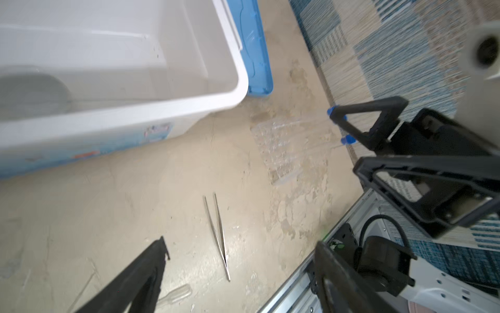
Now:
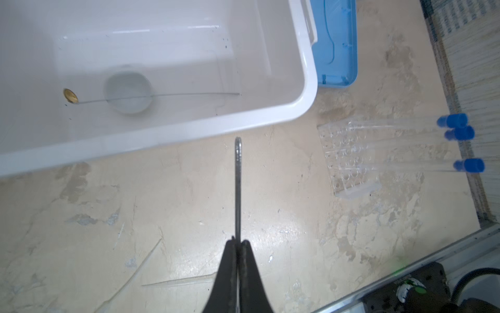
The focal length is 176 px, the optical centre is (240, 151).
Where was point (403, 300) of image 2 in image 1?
[332, 258]
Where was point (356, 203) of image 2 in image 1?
[289, 188]
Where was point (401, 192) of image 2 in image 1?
[316, 174]
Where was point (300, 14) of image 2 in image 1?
[227, 25]
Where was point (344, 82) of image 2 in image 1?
[265, 92]
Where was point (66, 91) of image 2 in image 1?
out of view
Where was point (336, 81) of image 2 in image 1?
[259, 91]
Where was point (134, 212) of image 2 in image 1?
[48, 249]
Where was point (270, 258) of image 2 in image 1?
[226, 257]
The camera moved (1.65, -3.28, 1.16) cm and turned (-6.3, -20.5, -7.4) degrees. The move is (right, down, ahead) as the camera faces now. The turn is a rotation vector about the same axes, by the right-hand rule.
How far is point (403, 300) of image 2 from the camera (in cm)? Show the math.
In image 1: (332, 258)
Lens distortion: small, but non-square pixels can throw off triangulation
Depth by eye ≈ 33.1 cm
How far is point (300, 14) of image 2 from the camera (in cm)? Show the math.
In image 1: (227, 25)
Lens distortion: small, but non-square pixels can throw off triangulation
Depth by eye ≈ 15.8 cm
